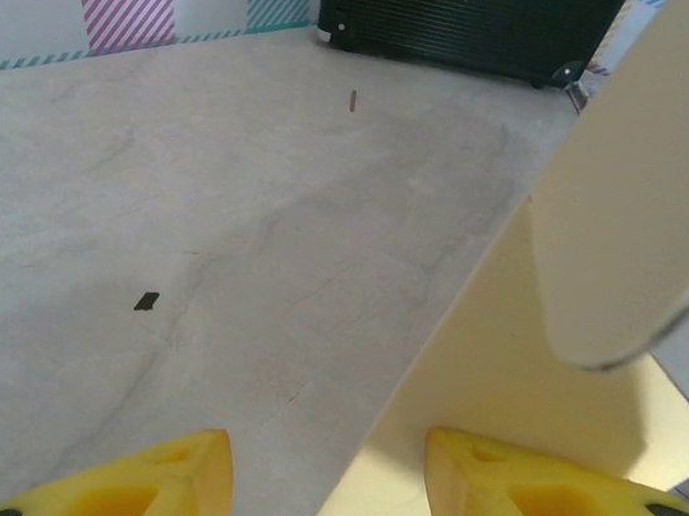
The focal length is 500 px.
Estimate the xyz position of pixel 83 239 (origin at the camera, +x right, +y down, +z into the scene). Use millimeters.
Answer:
(-160, -11, 301)

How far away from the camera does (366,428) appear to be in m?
0.256

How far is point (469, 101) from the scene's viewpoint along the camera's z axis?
0.532 meters

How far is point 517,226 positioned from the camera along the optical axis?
73 millimetres

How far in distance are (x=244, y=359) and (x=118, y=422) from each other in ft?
0.226

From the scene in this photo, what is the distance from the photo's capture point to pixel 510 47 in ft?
1.777

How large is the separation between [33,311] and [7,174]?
0.121 m

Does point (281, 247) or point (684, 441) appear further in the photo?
point (281, 247)

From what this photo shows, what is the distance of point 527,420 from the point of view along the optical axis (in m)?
0.080

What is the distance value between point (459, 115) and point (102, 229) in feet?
1.161

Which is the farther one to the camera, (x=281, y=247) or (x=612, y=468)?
(x=281, y=247)

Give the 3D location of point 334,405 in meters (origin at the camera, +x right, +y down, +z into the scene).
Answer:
(-0.005, 0.077, 0.261)

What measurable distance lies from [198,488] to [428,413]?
0.039m

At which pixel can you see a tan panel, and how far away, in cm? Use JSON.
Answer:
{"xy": [589, 216], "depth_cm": 6.6}

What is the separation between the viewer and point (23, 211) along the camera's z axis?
30.6 centimetres

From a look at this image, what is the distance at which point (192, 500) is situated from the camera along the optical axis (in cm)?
6.6

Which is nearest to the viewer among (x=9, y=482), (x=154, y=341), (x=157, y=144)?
(x=9, y=482)

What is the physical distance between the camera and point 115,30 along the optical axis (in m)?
0.474
